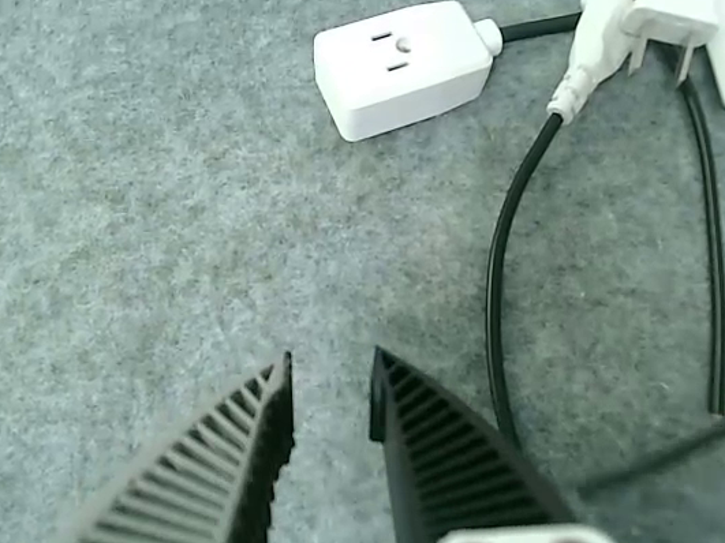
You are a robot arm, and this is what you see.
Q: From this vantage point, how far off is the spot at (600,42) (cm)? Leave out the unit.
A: 18.2
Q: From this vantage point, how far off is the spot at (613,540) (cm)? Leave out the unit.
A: 15.3
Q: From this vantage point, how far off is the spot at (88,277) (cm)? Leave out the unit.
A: 20.4
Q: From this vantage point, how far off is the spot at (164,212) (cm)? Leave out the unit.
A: 20.6
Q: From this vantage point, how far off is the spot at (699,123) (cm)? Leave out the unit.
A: 18.1
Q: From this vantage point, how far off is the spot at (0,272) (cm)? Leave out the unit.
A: 21.2
